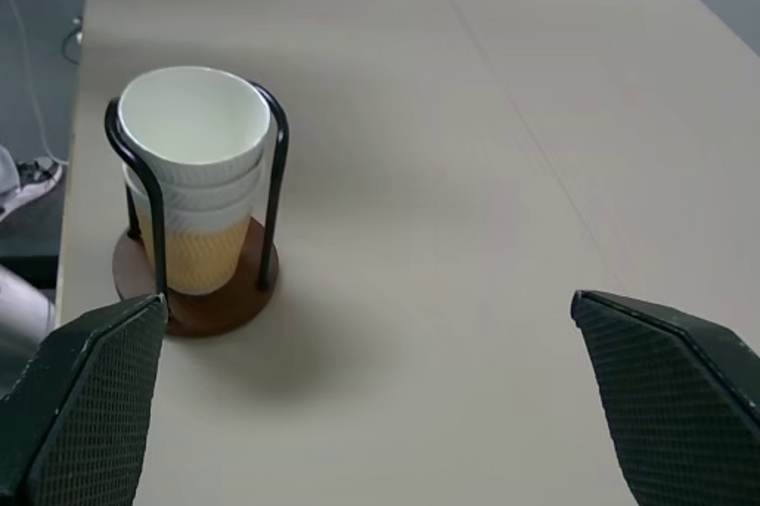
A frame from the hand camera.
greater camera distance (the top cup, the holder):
the holder
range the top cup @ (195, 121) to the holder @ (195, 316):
11.8 cm
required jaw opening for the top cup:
6.7 cm
